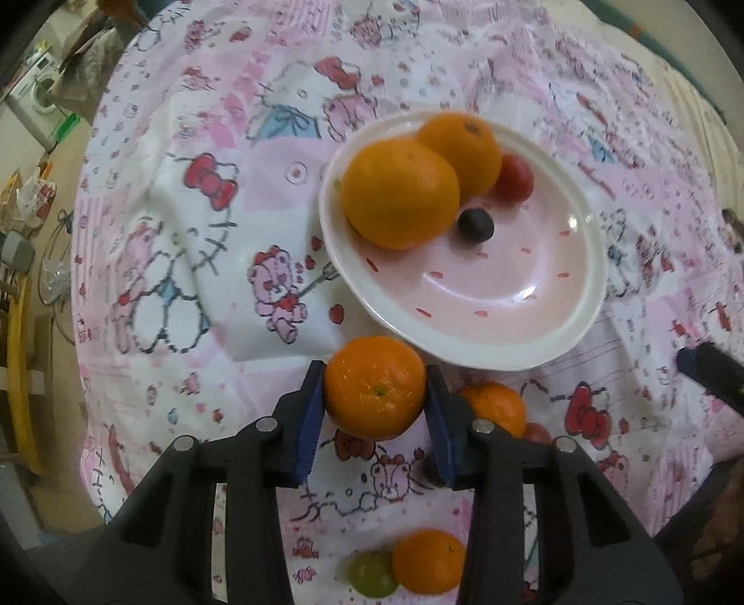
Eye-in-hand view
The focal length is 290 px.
### Moving the held orange near (374, 388) toward the plate near (586, 297): up or down, as seen in the picture?
up

### To place the plate near (586, 297) at the held orange near (374, 388), which direction across the image would it travel, left or right?
left

### Compared with the held orange near (374, 388), is the plate near (586, 297) closer to the camera or farther from it?
farther

### Is the held orange near (374, 388) less than 89 millimetres in width?
yep

